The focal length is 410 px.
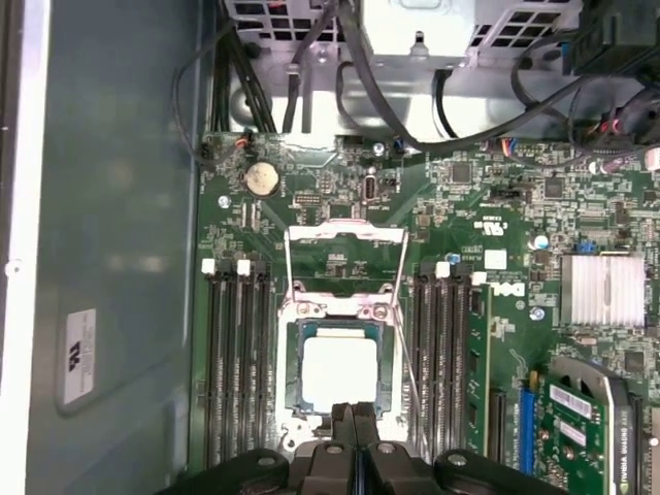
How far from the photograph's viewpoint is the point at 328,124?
270 mm

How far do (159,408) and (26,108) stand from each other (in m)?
0.164

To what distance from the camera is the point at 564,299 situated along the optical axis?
24.9cm

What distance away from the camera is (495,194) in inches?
10.04

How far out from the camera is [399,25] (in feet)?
0.575

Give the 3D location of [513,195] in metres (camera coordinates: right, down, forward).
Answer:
(0.113, -0.035, 0.249)

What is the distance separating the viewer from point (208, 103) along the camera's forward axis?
270 mm

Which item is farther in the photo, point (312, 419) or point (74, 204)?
point (312, 419)

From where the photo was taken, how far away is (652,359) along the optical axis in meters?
0.252

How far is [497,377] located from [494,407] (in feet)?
0.062

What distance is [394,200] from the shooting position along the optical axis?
10.07 inches

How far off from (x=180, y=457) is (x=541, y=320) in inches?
9.38

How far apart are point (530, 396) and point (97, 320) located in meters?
0.233

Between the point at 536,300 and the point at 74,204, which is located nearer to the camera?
the point at 74,204

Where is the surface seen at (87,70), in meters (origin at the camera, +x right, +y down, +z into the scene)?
(-0.085, -0.064, 0.142)

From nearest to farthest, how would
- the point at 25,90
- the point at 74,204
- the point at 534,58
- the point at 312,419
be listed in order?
1. the point at 25,90
2. the point at 74,204
3. the point at 312,419
4. the point at 534,58

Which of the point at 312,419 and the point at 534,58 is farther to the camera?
the point at 534,58

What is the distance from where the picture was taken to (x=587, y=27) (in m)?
0.197

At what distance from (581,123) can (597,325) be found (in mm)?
131

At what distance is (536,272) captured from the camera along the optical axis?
25.3cm

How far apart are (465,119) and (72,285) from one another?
0.798 ft

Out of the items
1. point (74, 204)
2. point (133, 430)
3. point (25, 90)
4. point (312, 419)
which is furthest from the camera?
point (312, 419)

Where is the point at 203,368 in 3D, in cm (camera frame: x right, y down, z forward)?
(-7.7, 7.1, 25.2)
